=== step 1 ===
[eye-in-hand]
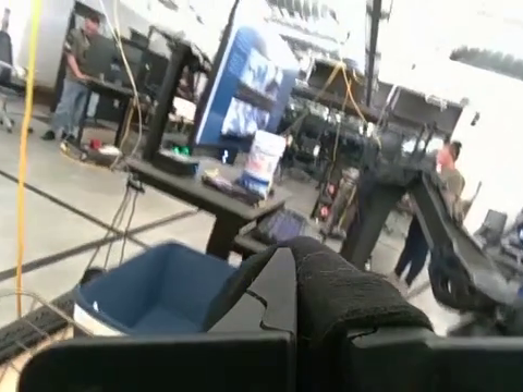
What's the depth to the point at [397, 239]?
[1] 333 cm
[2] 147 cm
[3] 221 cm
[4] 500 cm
4
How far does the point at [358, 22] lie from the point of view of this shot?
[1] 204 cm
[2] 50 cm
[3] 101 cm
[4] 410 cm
4
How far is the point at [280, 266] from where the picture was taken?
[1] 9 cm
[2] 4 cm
1
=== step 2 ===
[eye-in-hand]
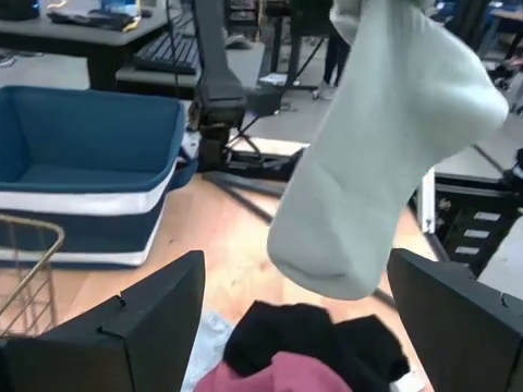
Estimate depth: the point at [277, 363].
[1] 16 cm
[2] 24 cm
2
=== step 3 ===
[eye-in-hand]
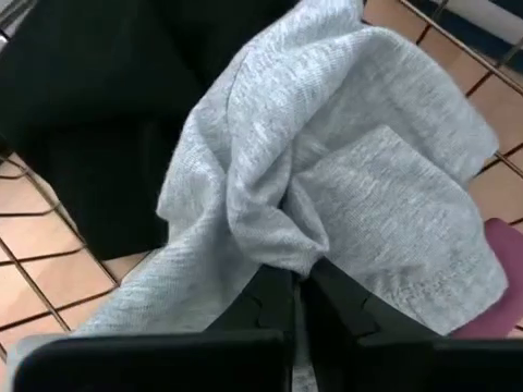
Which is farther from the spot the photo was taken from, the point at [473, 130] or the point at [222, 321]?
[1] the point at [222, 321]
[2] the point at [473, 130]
2
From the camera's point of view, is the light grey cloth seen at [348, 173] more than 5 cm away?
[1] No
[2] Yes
2
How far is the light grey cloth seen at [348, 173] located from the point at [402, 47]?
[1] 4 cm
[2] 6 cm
1
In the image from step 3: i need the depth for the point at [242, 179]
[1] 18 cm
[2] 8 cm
2
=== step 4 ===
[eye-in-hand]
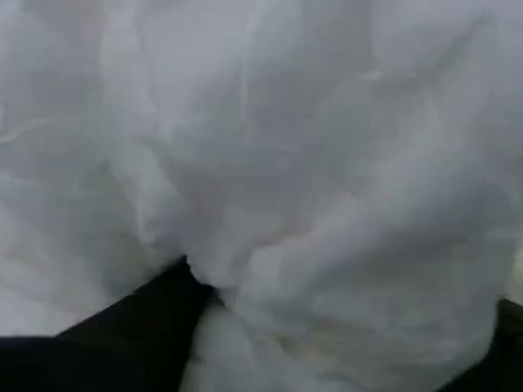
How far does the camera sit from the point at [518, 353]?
6 cm
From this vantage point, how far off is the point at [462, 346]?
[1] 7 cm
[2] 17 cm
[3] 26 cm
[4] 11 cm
1
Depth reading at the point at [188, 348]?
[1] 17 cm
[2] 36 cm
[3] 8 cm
3
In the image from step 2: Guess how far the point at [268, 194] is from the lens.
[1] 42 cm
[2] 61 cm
2
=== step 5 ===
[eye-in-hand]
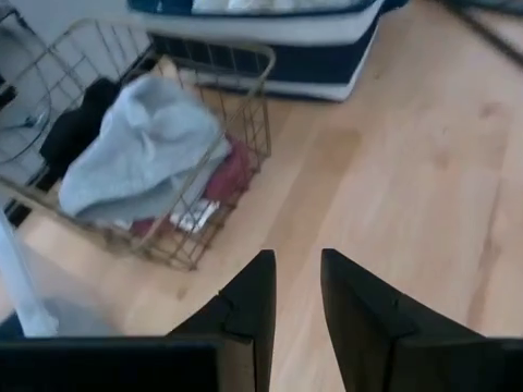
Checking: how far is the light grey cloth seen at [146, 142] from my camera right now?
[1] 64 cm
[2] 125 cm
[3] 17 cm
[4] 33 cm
4
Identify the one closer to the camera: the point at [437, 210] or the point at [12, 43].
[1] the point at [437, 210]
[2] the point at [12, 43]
1
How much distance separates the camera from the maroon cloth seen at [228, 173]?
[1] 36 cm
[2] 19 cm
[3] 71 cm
1
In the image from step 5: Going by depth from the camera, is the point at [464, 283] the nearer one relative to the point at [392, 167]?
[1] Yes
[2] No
1
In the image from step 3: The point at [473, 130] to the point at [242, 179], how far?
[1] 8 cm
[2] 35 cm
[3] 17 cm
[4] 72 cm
1
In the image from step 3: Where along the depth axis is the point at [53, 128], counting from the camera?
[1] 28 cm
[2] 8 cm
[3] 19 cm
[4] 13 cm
4
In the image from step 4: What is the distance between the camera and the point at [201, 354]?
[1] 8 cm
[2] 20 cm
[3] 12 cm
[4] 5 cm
1
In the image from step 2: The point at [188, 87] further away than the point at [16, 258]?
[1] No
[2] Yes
2
